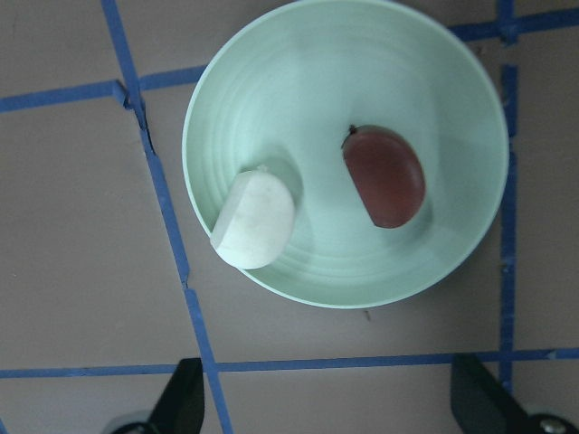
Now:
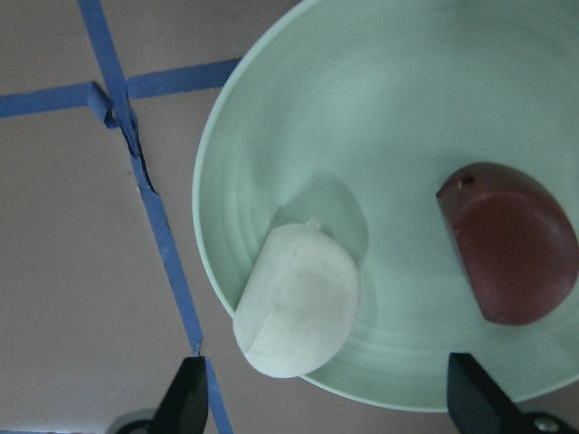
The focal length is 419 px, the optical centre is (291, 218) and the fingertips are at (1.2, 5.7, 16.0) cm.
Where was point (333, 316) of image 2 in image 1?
[275, 224]
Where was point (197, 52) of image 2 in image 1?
[186, 60]
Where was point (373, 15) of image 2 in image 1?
[292, 35]
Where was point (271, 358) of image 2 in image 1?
[234, 251]
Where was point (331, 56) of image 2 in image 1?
[269, 60]
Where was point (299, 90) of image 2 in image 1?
[250, 82]
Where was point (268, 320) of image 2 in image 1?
[231, 224]
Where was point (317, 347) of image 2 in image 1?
[265, 246]
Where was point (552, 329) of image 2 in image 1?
[427, 241]
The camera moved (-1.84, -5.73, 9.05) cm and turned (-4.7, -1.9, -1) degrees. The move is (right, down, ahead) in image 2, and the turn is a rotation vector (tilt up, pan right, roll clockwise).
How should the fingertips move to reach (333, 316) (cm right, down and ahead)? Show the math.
In image 1: (275, 224)
Lens distortion: small
With the camera's turn undone = (275, 224) rotated by (4.7, 1.9, 1) degrees = (289, 189)
Disparity in y = 189 - 316 = -127 px
Pixels from centre = 189 - 218 = -29 px
Depth = (focal length * move down - pixels from centre * move ahead) / disparity = (419 * (-5.73) - (-29) * 9.05) / (-127) = (-2400.87 - (-262.45)) / (-127) = -2138.42 / (-127) = 16.8 cm
Right of the camera = (x - centre x) * depth / focal length = (333 - 291) * 16.8 / 419 = 1.7 cm
Down from the camera = (y - centre y) * depth / focal length = (316 - 218) * 16.8 / 419 = 3.9 cm
From the fingertips = (right, down, depth) - fingertips = (1.7, 3.9, 16.8) - (1.2, 5.7, 16.0) = (0.5, -1.8, 0.8) cm
Is that point where the fingertips would close? maybe
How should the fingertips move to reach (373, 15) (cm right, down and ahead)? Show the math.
In image 1: (292, 35)
Lens distortion: small
With the camera's turn undone = (292, 35) rotated by (4.7, 1.9, 1) degrees = (310, -8)
Disparity in x = 310 - 373 = -63 px
Pixels from centre = 310 - 291 = 19 px
Depth = (focal length * move right - pixels from centre * move ahead) / disparity = (419 * (-1.84) - 19 * 9.05) / (-63) = (-770.96 - 171.95) / (-63) = -942.91 / (-63) = 15.0 cm
Right of the camera = (x - centre x) * depth / focal length = (373 - 291) * 15.0 / 419 = 2.9 cm
Down from the camera = (y - centre y) * depth / focal length = (15 - 218) * 15.0 / 419 = -7.3 cm
From the fingertips = (right, down, depth) - fingertips = (2.9, -7.3, 15.0) - (1.2, 5.7, 16.0) = (1.7, -13.0, -1.0) cm
Is that point where the fingertips would close? no
